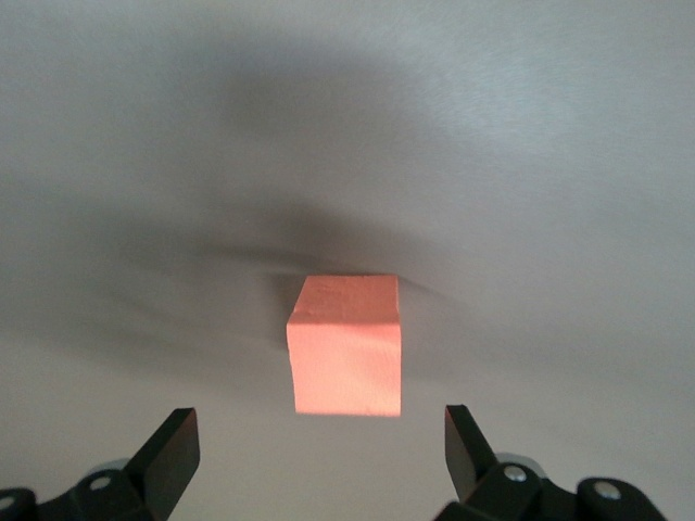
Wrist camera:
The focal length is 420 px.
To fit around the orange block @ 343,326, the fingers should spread 5.7cm.
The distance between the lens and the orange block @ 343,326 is 21.0cm.
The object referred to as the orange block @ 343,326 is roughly 8.2cm long.
